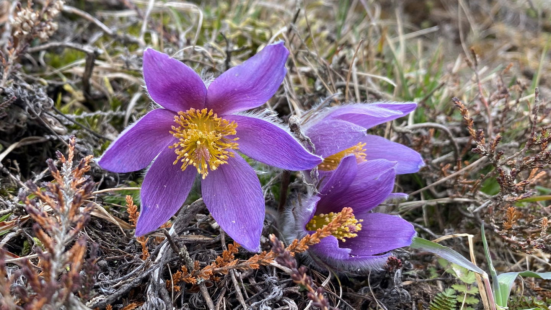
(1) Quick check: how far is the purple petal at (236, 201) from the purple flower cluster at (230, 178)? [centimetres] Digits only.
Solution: 0.8
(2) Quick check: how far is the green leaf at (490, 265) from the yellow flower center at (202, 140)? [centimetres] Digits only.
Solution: 9.5
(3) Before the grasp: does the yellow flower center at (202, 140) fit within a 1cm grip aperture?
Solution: No
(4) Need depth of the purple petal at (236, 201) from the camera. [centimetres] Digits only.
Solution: 16.0
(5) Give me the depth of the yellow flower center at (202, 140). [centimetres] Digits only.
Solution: 16.2
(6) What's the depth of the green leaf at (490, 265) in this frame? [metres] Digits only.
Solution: 0.152
